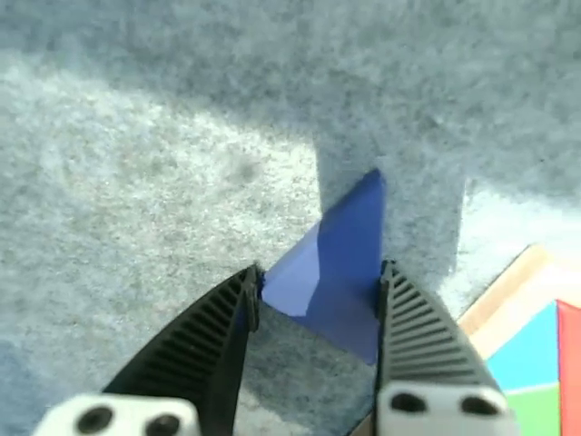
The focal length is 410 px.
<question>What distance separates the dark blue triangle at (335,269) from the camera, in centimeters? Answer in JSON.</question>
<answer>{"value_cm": 10.9}</answer>
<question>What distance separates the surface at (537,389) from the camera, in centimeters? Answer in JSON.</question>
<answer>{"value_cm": 12.7}</answer>
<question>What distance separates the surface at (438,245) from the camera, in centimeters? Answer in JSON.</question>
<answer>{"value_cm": 11.3}</answer>
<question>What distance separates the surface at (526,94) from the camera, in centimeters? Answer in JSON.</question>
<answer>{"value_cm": 9.2}</answer>
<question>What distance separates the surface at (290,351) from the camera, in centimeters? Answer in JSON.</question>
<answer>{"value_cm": 13.6}</answer>
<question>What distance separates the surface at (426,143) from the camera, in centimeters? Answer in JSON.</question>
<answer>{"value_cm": 9.9}</answer>
